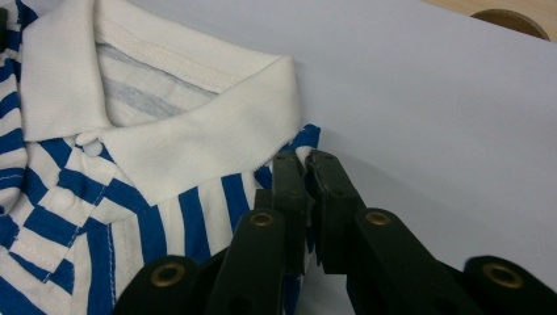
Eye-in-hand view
lens-to-collar at (197, 141) distance ... 120 millimeters
the point at (419, 188) depth value ... 115 millimeters
the point at (382, 138) depth (from camera) ... 123 millimeters
camera depth of the point at (503, 126) ... 121 millimeters
the point at (104, 185) camera distance ... 122 millimeters
